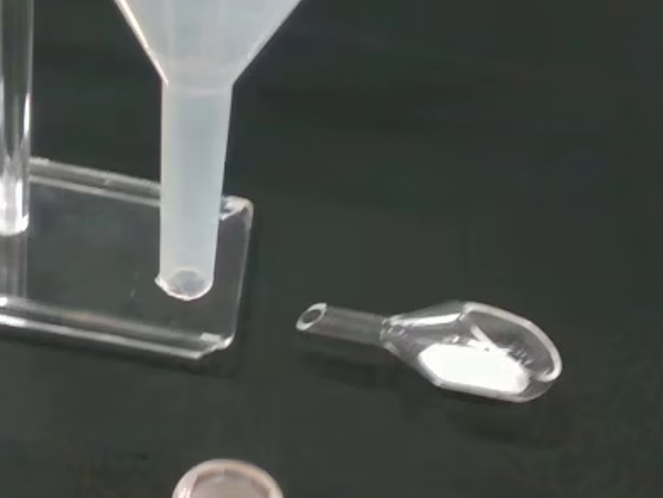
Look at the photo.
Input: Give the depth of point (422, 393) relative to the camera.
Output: about 414 millimetres
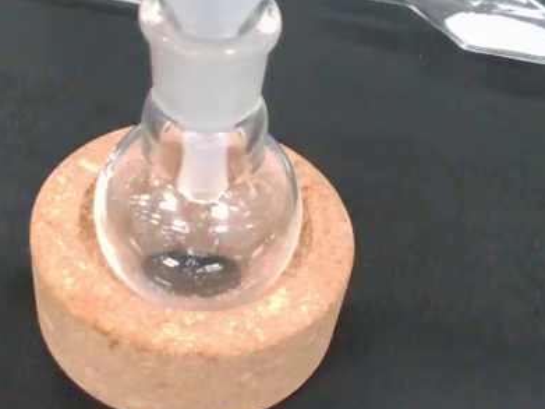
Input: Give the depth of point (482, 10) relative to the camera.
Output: about 331 millimetres
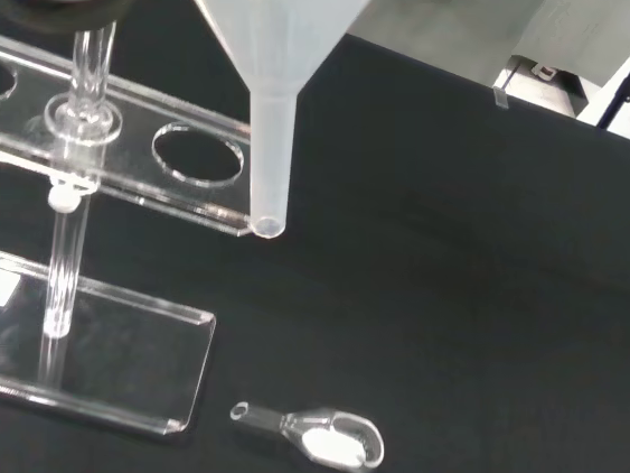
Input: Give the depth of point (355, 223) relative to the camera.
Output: about 640 millimetres
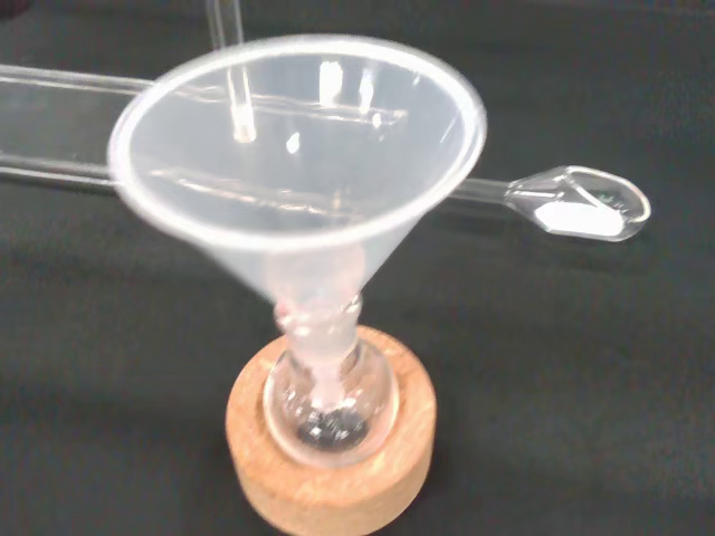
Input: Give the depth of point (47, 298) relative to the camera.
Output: about 334 millimetres
